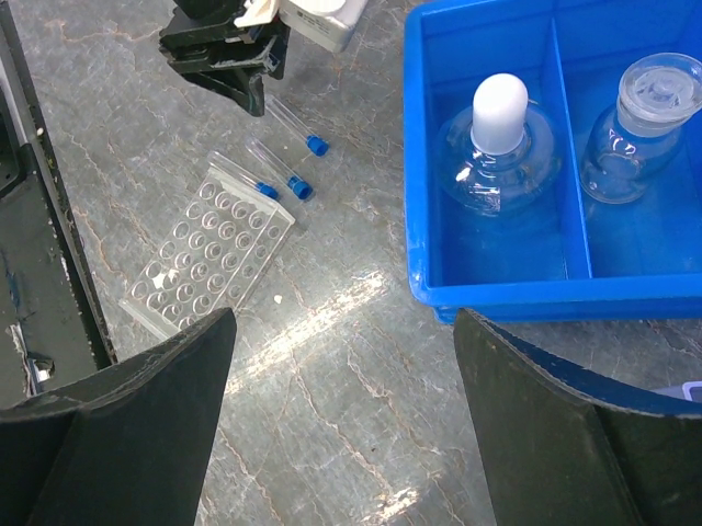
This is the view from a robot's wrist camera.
1. I'm aiming for the blue plastic bin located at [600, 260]: left or right from here?
right
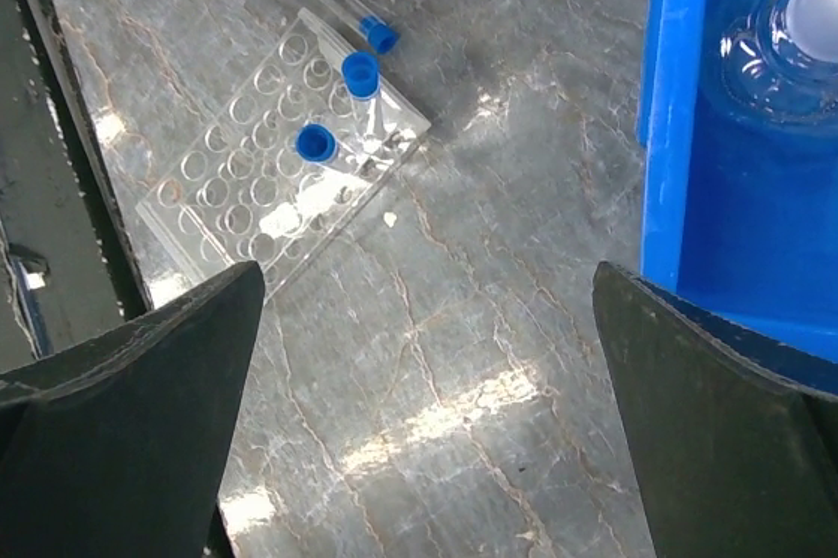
2. I'm aiming for the blue bin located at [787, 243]: left or right from here?
right
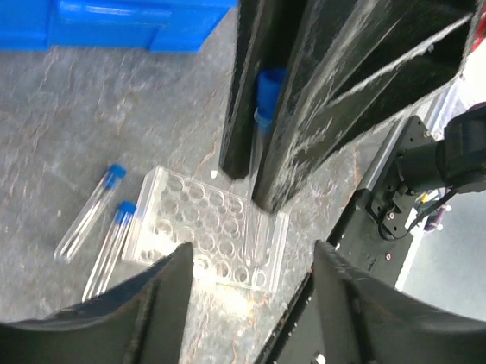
3. I'm aiming for the blue plastic bin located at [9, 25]: left or right from here?
left
